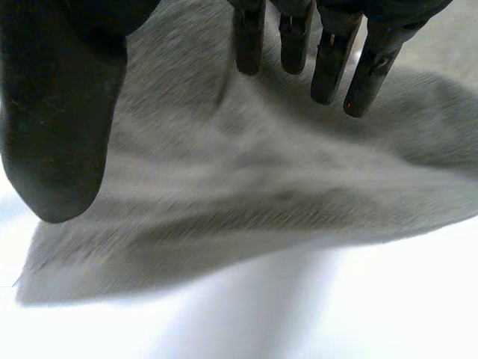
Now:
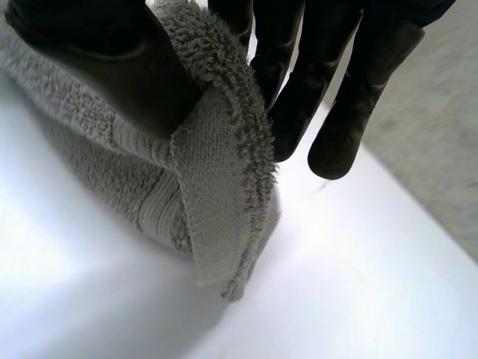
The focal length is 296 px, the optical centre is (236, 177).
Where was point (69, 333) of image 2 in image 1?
out of view
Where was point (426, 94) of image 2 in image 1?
out of view
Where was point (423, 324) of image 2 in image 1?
out of view
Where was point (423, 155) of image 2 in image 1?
out of view
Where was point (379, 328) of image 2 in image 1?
out of view
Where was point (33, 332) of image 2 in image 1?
out of view
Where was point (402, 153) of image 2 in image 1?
out of view
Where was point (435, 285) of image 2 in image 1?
out of view
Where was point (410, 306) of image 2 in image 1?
out of view
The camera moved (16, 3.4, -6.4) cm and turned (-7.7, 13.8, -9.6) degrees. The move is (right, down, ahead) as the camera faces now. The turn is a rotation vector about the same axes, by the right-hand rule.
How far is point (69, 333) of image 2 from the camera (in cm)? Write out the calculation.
Same point in image 1: out of view, so can't triangulate
Depth by eye ≈ 19.6 cm
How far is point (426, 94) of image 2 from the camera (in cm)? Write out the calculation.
Same point in image 1: out of view, so can't triangulate
Depth by eye ≈ 60.4 cm
